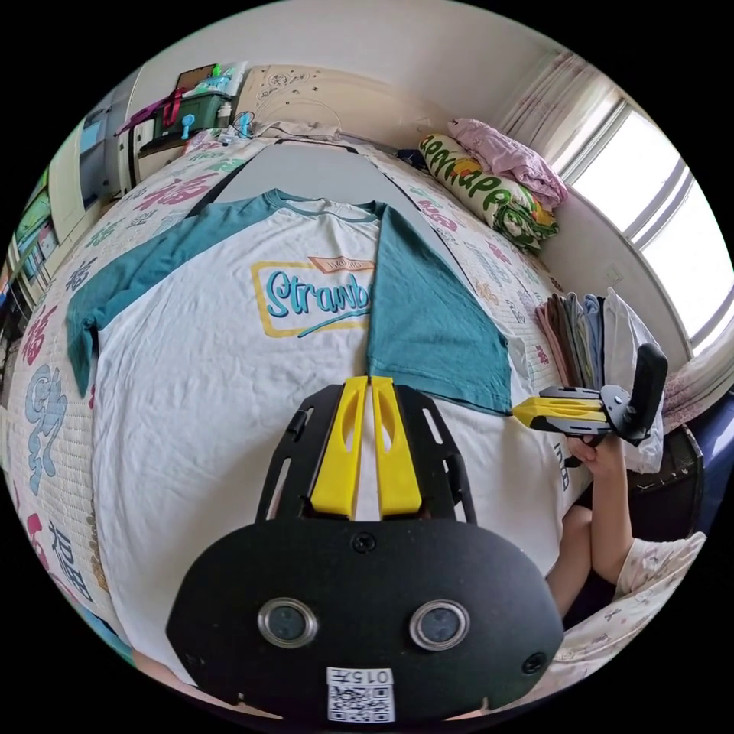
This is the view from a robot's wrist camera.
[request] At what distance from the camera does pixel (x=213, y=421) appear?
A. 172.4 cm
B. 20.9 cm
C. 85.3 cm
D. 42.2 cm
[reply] B
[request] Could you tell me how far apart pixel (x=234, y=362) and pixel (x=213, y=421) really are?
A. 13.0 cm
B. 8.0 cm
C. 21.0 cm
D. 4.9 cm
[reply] B
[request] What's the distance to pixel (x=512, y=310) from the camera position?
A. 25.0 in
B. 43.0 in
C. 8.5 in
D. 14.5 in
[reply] A
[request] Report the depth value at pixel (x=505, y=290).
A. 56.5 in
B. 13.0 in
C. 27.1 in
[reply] C
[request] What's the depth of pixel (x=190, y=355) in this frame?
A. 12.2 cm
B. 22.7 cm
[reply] B
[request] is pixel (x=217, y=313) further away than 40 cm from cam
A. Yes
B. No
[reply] B
